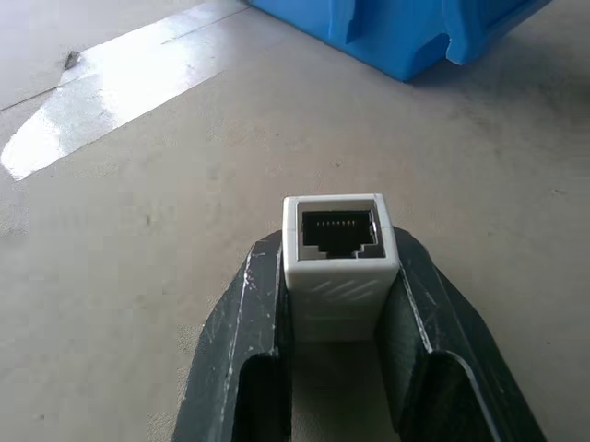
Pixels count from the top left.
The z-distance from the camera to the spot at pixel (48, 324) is 0.092 meters.
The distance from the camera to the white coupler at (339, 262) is 0.067 meters.
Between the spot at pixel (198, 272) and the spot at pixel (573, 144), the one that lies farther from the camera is the spot at pixel (573, 144).
